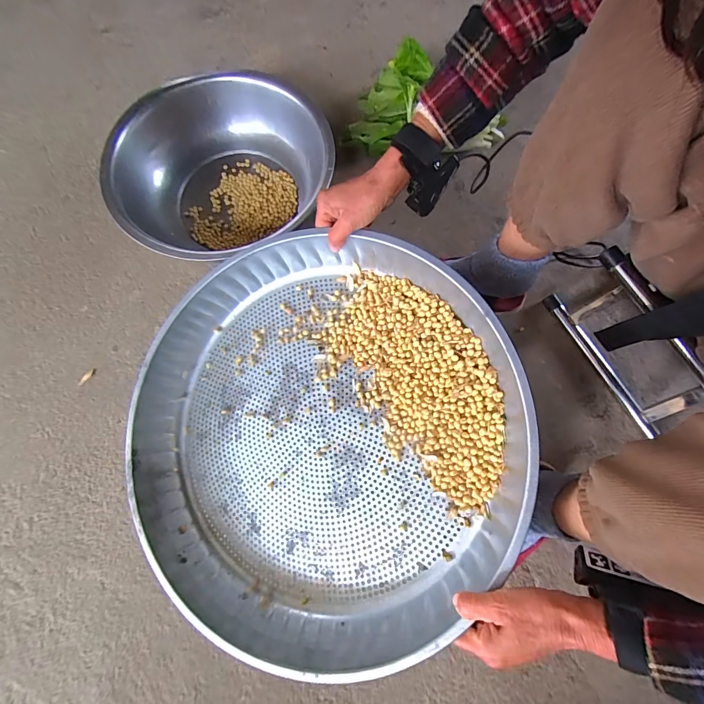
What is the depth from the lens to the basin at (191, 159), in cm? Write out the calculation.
Edges: (99, 166), (334, 166)
True span across the line of sight ~ 40.8 cm
Apparent span = 334 - 99 = 235 px
Focal length ~ 350 px
Distance = focal length * true span / apparent span = 350 * 40.8 / 235 = 60.8 cm
